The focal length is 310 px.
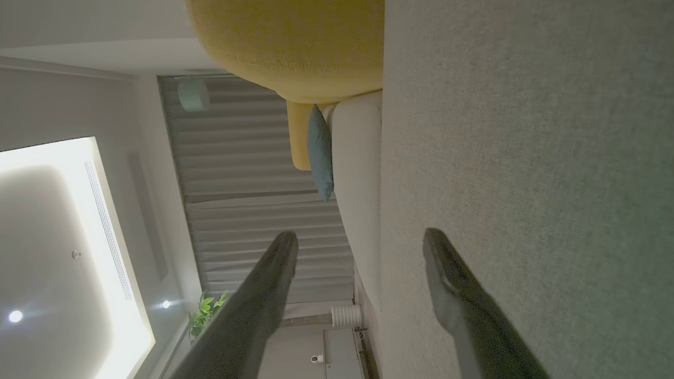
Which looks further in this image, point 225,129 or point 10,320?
point 225,129

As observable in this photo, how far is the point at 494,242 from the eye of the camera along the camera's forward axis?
0.538 feet

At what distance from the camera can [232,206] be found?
4.01 meters

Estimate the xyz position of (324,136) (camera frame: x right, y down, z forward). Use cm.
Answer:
(-6.9, -30.4, 184.2)

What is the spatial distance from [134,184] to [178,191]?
469mm

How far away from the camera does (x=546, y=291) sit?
0.13 metres

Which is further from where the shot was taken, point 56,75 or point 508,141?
point 56,75

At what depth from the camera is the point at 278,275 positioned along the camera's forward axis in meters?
0.09

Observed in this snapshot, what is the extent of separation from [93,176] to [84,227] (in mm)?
472

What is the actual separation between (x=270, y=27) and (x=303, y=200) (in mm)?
3558

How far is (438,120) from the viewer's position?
22.2cm

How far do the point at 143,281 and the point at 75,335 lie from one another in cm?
92.8

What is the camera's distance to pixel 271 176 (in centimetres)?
398.0

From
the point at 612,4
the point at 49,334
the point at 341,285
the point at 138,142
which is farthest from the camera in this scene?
the point at 341,285

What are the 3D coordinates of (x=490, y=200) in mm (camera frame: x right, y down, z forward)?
(84, 6, 166)

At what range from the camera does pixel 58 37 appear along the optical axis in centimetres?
170.5

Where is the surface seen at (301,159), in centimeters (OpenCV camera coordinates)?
(-33.7, -29.0, 309.2)

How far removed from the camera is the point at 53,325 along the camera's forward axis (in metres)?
2.45

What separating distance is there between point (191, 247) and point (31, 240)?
181.1 cm

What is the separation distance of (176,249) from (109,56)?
8.269 ft

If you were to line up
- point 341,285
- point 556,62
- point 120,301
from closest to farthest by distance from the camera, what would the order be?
point 556,62, point 120,301, point 341,285

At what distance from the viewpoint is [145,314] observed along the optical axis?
342.0cm

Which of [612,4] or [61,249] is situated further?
[61,249]
